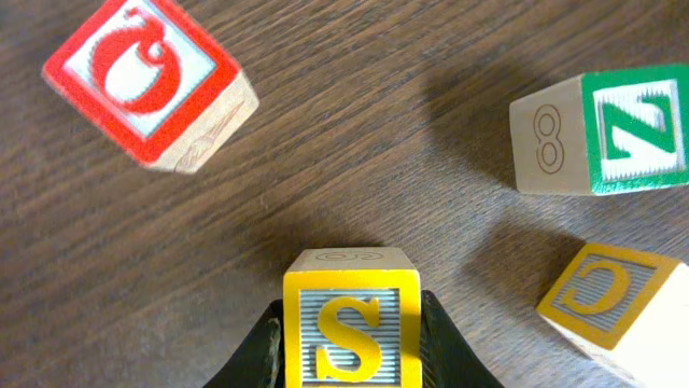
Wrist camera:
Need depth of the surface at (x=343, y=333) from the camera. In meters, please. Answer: Roughly 0.077m.
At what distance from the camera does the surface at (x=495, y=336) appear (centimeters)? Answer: The camera is 11.6cm from the surface at (x=495, y=336).
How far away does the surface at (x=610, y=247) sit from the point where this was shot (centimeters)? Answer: 10.8cm or so.
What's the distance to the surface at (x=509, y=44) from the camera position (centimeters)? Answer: Its depth is about 11.4cm.
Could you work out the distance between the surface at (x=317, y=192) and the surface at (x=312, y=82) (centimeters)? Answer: Approximately 3.4cm.
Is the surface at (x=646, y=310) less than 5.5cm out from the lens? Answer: no
